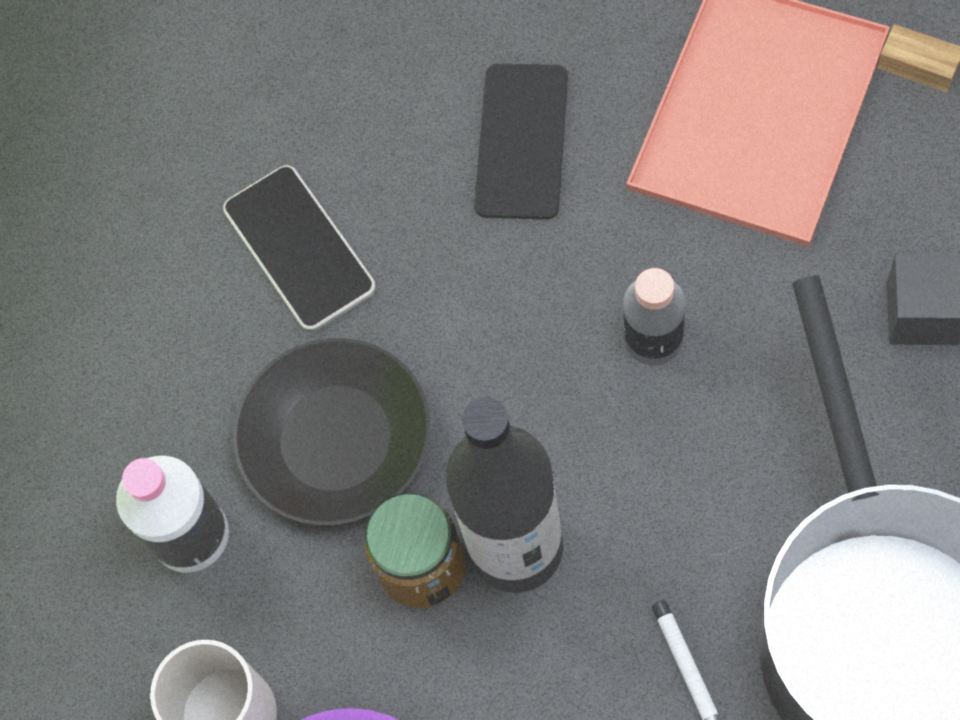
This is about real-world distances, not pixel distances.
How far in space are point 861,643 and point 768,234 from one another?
0.362 meters

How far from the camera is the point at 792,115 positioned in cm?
153.9

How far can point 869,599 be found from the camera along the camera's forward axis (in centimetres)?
137.0

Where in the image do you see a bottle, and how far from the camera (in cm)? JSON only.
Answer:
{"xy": [504, 500], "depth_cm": 121.1}

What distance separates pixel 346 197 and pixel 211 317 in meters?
0.161

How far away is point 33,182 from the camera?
158.4cm

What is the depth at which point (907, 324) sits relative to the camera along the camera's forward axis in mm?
1413

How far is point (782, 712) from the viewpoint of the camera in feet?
4.335

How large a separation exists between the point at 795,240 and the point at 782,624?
13.17 inches

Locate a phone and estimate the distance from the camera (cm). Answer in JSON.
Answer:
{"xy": [299, 248], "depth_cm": 152.6}

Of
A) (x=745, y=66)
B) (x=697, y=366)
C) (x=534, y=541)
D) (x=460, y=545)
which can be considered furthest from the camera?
(x=745, y=66)

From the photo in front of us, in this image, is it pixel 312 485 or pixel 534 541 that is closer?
pixel 534 541

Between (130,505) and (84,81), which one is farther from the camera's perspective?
(84,81)

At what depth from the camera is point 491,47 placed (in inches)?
62.83

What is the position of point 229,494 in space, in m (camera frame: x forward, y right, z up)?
(1.454, -0.209, -0.112)

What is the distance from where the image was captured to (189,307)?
1523 mm

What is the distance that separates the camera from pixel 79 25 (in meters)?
1.644

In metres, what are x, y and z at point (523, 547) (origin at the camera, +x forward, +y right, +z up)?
(1.288, 0.032, -0.138)

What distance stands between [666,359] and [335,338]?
0.279 m
